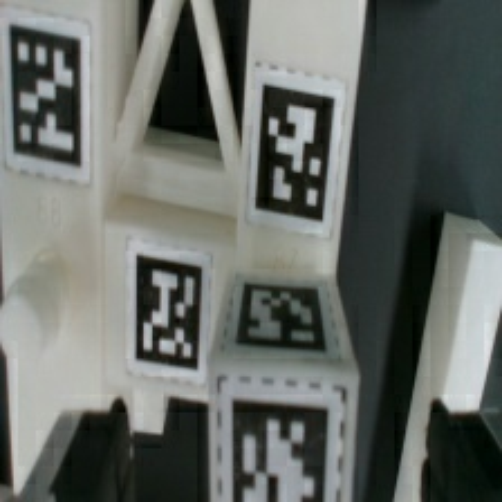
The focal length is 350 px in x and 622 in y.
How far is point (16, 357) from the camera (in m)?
0.100
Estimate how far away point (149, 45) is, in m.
0.108
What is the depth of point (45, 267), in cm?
10.7
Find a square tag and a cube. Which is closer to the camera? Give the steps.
Square tag: pixel (45, 59), depth ≈ 10.1 cm
Cube: pixel (285, 373), depth ≈ 6.9 cm
Compare the depths: 6.9 < 10.1
Closer: cube
